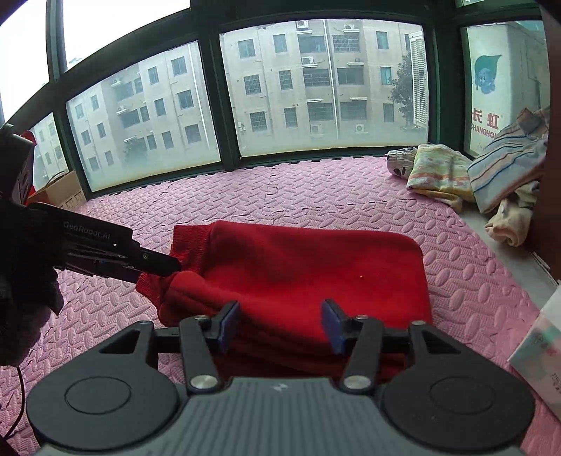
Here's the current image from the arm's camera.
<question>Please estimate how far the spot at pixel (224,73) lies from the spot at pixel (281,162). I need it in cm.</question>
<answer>29.4cm.</answer>
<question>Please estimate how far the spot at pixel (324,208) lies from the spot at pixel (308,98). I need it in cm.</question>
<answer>38.1cm.</answer>
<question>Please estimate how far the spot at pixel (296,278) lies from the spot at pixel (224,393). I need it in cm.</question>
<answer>16.1cm.</answer>
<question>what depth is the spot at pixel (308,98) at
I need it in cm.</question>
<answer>61.2cm.</answer>
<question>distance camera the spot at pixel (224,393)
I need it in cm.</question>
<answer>5.1cm.</answer>
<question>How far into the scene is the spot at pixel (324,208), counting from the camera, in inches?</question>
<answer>16.4in.</answer>
